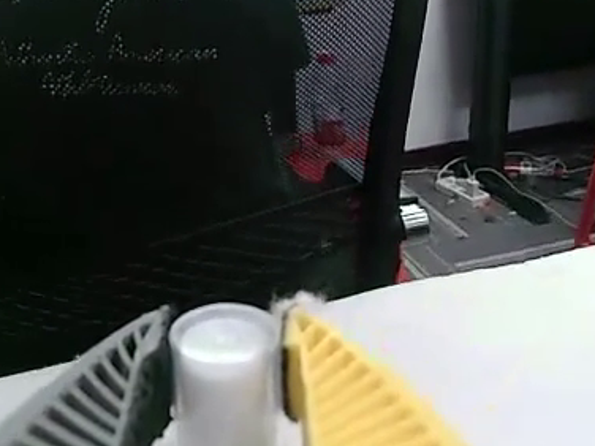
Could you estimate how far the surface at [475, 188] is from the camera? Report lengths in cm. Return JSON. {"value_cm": 221.0}
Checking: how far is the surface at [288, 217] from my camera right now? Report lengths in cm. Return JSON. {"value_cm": 69.3}
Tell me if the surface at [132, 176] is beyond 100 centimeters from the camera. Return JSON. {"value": false}
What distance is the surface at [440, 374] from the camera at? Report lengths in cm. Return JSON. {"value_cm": 41.1}
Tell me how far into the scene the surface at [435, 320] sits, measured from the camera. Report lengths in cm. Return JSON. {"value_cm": 45.2}
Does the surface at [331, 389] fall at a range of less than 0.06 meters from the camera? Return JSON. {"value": false}
